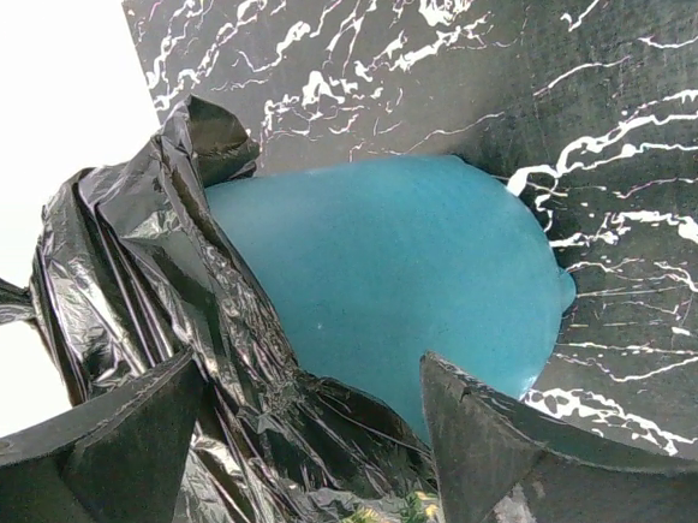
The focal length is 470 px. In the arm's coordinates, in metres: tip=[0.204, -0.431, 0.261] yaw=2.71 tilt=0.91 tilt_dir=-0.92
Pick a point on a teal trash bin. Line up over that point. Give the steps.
Teal trash bin: pixel (398, 277)
Where the gripper would land: (309, 353)
Gap right in the picture ≈ -0.022 m (as if seen from straight overhead; perspective puts the point's pixel right of the landing spot)
Gap up in the picture ≈ -0.002 m
Picture right, in the arm's axes = (cos(yaw), sin(yaw)) = (cos(2.71), sin(2.71)) = (-0.908, 0.418)
Picture up, in the arm's axes = (-sin(yaw), cos(yaw)) = (-0.418, -0.908)
Move = gap right × picture right + gap up × picture up = -0.022 × (-0.908, 0.418) + (-0.002) × (-0.418, -0.908) = (0.021, -0.007) m
New position = tip + move = (0.204, -0.431) + (0.021, -0.007) = (0.225, -0.438) m
Length of the move = √(0.021² + (-0.007)²) = 0.022 m
Already lined up (within 0.02 m)? 0.022 ≥ 0.02, so no
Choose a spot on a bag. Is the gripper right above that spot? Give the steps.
Bag: pixel (145, 277)
Where the gripper would land: (309, 353)
Gap right in the picture ≈ -0.038 m
Gap up in the picture ≈ 0.023 m
Picture right, in the arm's axes = (cos(yaw), sin(yaw)) = (cos(2.71), sin(2.71)) = (-0.908, 0.418)
Picture up, in the arm's axes = (-sin(yaw), cos(yaw)) = (-0.418, -0.908)
Move = gap right × picture right + gap up × picture up = -0.038 × (-0.908, 0.418) + 0.023 × (-0.418, -0.908) = (0.025, -0.037) m
New position = tip + move = (0.204, -0.431) + (0.025, -0.037) = (0.229, -0.468) m
Length of the move = √(0.025² + (-0.037)²) = 0.045 m
Lined up (within 0.02 m)? 0.045 ≥ 0.02, so no
